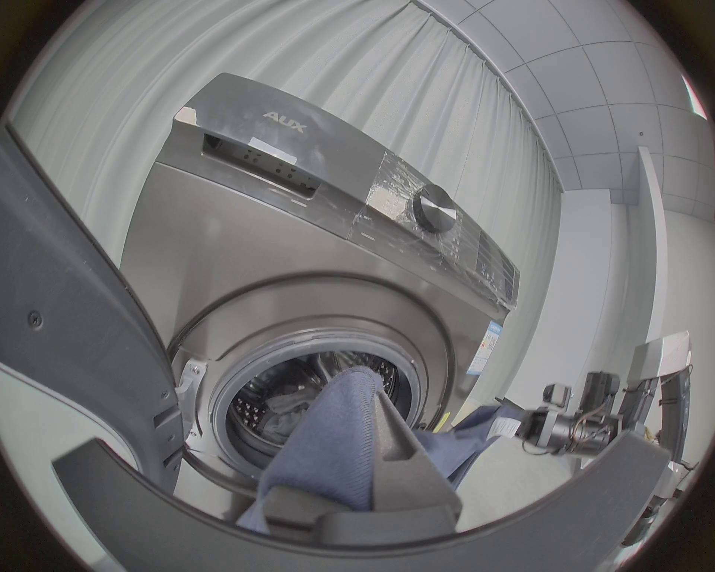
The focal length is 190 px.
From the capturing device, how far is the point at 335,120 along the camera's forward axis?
165mm

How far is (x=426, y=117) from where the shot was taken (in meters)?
0.752

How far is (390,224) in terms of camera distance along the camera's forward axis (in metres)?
0.199

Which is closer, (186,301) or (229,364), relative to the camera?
(186,301)

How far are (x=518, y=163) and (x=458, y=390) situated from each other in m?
1.785

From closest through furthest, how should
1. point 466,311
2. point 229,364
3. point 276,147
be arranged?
point 276,147 → point 229,364 → point 466,311

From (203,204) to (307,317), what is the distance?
5.96 inches

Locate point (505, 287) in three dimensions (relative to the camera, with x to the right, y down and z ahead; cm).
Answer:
(27.5, 0.6, 30.5)

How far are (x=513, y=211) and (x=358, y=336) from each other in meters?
1.588

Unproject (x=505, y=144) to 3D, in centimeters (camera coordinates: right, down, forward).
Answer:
(110.6, -104.4, 100.9)

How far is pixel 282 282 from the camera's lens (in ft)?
0.605

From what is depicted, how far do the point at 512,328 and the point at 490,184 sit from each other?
1.263 metres

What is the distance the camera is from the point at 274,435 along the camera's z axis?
0.320 meters

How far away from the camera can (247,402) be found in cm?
43.8

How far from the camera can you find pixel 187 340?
15.8cm

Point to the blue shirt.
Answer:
(334, 447)

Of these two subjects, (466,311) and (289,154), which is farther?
(466,311)

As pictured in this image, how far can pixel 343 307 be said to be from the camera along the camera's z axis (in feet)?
0.705
